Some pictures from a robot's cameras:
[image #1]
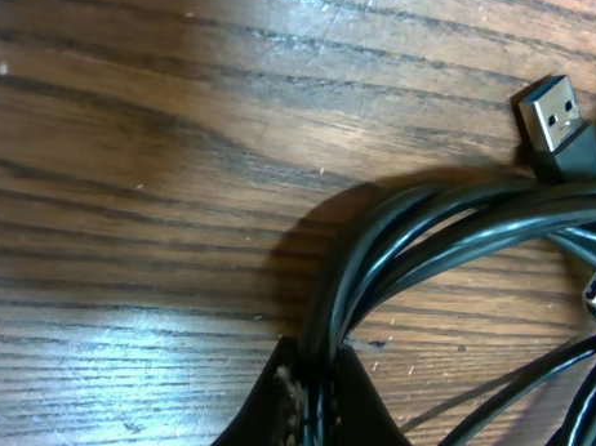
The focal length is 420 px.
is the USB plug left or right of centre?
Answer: right
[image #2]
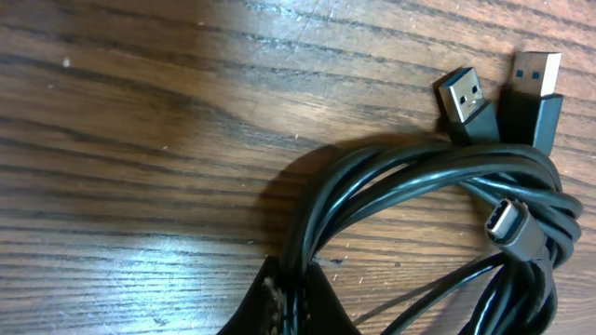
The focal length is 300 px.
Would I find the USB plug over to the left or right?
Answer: right
